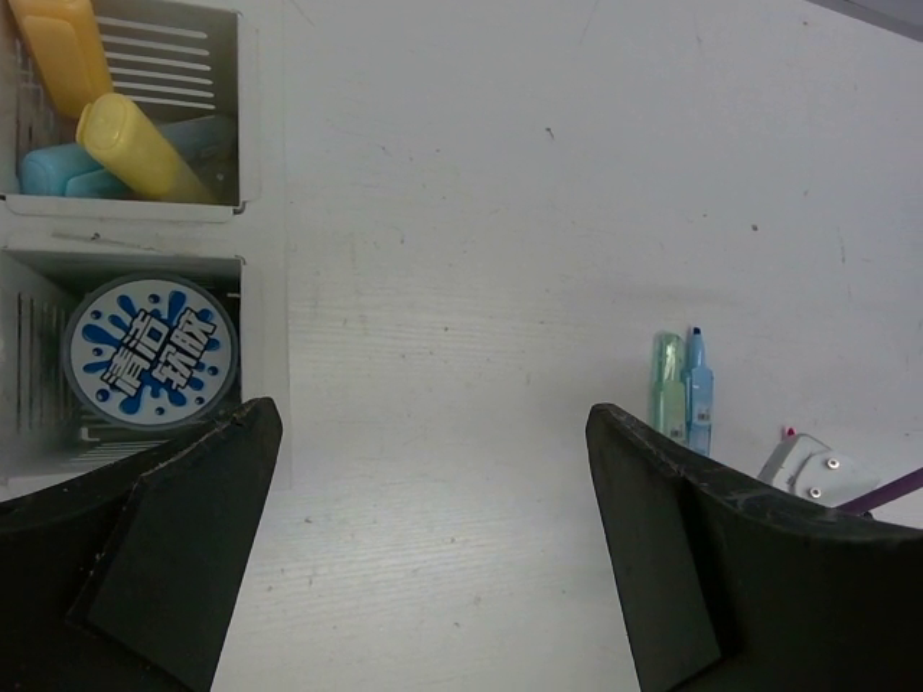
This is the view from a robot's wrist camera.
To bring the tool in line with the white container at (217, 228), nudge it left.
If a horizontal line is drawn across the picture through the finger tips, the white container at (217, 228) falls above it.
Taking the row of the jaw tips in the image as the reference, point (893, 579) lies below it.
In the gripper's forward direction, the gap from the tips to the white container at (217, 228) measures 81mm.
